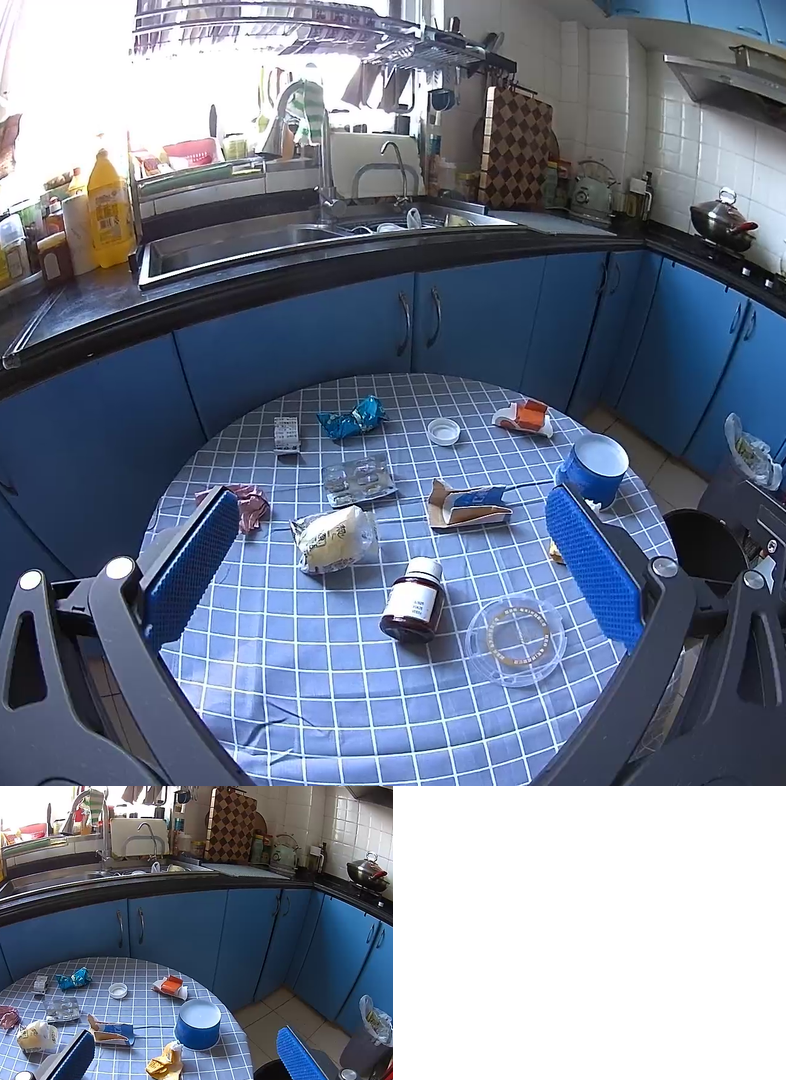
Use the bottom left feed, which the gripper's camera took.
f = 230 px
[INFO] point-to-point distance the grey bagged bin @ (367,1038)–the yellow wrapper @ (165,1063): 1.025 metres
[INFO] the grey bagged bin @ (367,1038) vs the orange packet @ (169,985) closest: the orange packet
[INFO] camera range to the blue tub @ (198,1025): 0.340 metres
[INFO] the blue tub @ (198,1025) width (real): 0.071 metres
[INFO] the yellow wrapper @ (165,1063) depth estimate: 0.317 metres
